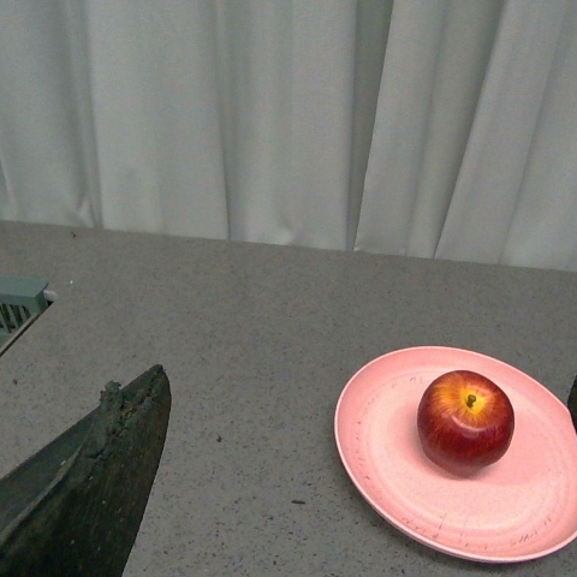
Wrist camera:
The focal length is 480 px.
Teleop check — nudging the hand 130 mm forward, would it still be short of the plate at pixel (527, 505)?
yes
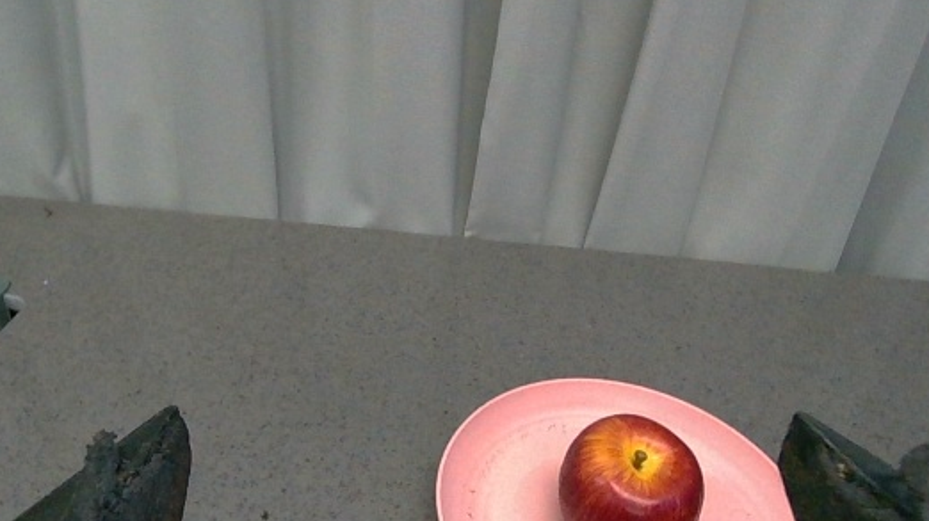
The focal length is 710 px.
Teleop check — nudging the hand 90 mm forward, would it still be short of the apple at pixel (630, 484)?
yes
